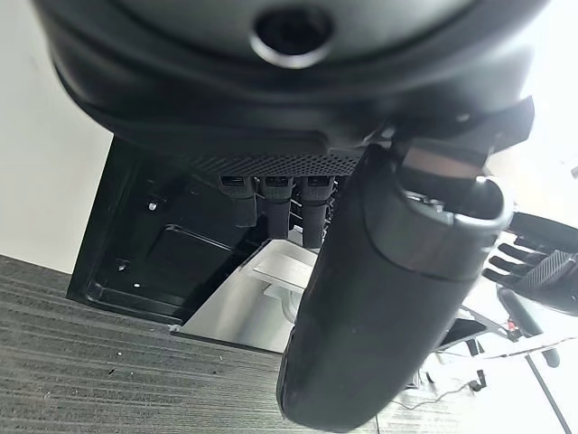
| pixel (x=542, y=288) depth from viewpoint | 11in. |
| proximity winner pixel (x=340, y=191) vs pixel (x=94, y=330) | Pixel (x=340, y=191). |
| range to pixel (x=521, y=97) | 2in. |
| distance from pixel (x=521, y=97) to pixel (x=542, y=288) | 12in. |
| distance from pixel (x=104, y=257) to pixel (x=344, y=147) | 12in. |
